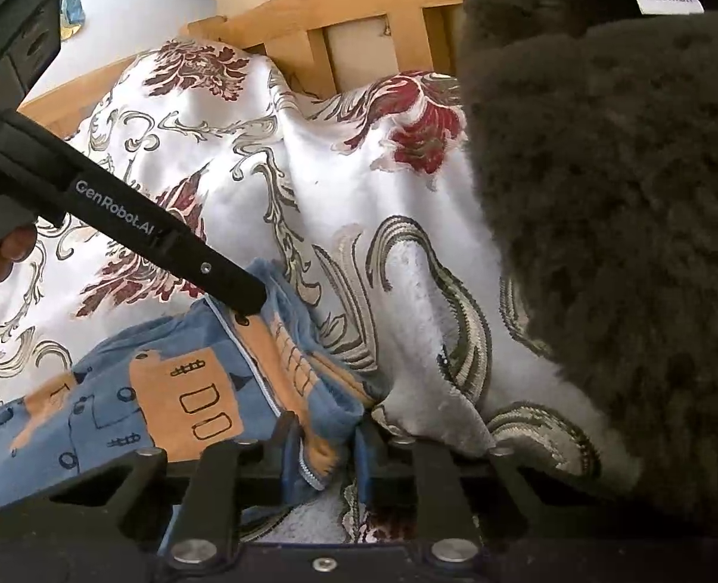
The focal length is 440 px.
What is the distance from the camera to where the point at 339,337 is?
164 millimetres

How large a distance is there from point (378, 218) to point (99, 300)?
0.24 meters

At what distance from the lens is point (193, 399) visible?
6.84 inches

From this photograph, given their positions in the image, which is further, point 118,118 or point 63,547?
point 118,118

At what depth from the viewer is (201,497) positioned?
0.217 feet

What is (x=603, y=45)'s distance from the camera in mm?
70

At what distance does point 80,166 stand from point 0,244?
0.227ft

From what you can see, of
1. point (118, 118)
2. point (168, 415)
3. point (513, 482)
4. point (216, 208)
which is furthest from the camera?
point (118, 118)

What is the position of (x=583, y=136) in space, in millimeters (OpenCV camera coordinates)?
(40, -28, 68)

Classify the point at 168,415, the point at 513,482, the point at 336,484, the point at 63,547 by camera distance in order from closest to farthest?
the point at 63,547 → the point at 513,482 → the point at 336,484 → the point at 168,415

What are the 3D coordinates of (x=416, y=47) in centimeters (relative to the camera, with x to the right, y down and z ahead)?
(5.1, -20.7, 33.8)

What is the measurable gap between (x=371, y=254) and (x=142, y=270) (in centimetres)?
22.7

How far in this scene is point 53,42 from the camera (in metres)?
0.13

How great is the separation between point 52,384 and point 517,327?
24.6 cm

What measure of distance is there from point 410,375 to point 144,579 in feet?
0.29

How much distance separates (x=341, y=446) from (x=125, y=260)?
281 millimetres

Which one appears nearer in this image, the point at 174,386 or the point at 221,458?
the point at 221,458

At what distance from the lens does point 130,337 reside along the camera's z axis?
21.8 cm

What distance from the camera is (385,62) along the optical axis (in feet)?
1.33

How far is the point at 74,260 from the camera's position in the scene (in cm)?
35.2

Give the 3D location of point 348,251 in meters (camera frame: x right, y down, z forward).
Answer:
(-0.004, -0.014, 0.149)

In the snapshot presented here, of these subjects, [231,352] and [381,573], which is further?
[231,352]

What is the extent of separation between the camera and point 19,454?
16.1cm
